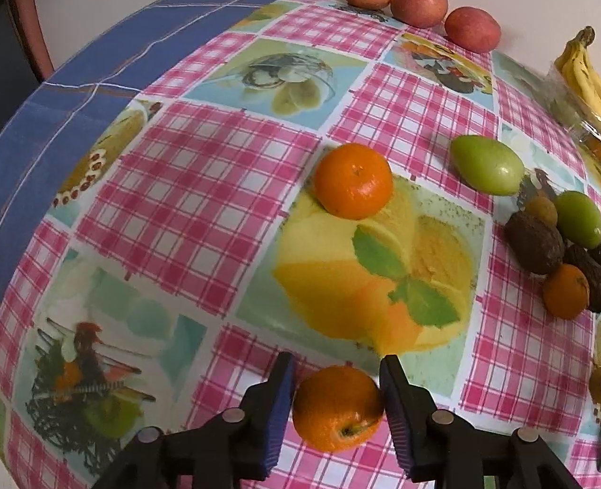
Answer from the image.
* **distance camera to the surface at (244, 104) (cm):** 19.1
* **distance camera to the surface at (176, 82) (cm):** 20.7
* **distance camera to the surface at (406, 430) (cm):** 6.3
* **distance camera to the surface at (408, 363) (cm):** 12.3
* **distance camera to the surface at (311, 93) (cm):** 19.9
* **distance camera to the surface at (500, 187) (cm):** 14.9
